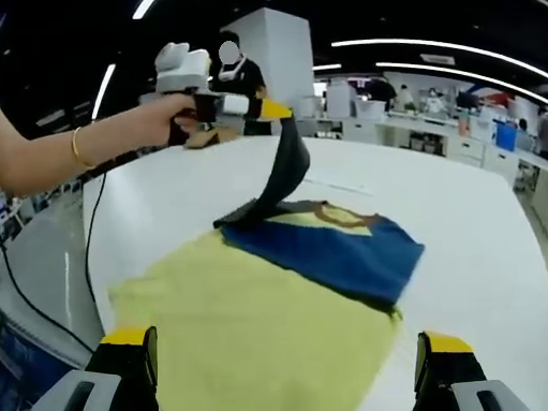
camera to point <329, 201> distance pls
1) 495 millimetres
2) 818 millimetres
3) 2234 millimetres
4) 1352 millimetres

1)

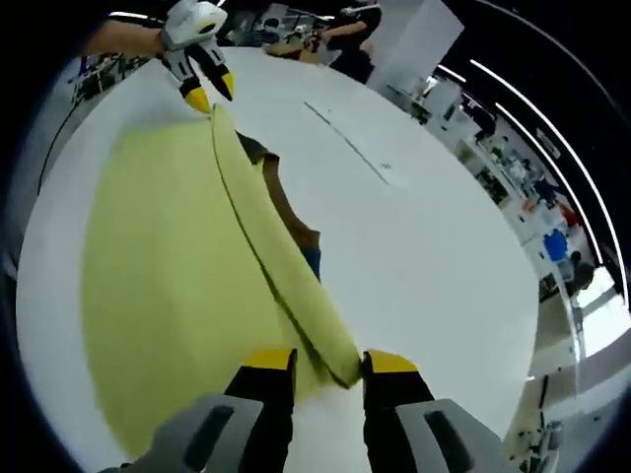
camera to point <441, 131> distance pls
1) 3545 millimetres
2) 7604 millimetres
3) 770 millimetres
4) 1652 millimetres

4)

